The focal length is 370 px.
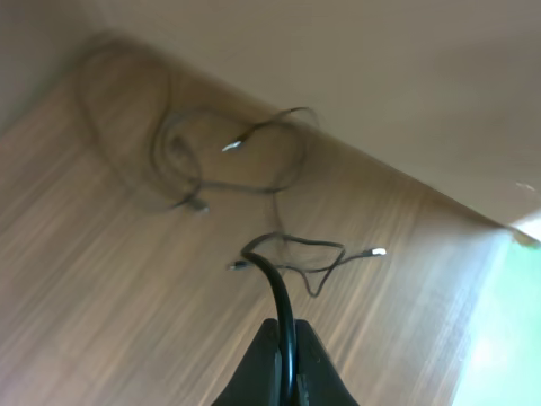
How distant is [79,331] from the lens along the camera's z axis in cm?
50.6

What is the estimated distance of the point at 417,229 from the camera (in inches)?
21.85

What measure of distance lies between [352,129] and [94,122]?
431mm

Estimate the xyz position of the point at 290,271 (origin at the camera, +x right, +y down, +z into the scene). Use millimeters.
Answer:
(29, 99, 533)

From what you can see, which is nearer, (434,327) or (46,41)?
(434,327)

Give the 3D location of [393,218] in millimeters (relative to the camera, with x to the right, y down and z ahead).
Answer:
(193, 24, 561)

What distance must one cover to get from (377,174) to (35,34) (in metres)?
0.60

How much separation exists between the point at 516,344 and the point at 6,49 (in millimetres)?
874

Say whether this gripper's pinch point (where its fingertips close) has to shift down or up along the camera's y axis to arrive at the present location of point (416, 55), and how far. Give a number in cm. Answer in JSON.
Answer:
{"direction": "up", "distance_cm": 19.5}

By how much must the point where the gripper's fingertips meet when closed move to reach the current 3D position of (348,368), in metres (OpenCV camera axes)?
(0.101, 0.187, 0.390)

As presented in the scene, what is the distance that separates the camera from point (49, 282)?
0.53 m

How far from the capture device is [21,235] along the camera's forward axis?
0.56 meters

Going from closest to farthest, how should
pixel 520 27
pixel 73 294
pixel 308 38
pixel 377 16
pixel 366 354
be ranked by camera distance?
pixel 520 27, pixel 377 16, pixel 308 38, pixel 366 354, pixel 73 294

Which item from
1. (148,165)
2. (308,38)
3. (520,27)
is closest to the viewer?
(520,27)

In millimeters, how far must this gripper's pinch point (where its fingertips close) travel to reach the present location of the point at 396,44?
387

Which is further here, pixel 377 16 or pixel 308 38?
pixel 308 38

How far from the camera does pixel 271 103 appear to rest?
24.72 inches

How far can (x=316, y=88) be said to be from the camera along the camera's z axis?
531 mm

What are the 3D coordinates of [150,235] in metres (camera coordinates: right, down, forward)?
(-0.179, 0.048, 0.555)

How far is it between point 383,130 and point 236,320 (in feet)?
1.12

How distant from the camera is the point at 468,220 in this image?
1.835ft

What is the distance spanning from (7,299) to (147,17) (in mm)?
481

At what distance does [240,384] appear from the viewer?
6.2 cm

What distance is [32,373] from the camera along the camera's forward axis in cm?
48.7

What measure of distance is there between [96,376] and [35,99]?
471 mm

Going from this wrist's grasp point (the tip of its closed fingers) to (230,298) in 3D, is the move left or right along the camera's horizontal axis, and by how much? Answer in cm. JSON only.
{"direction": "left", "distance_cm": 6.0}

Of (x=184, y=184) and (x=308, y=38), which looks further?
(x=184, y=184)
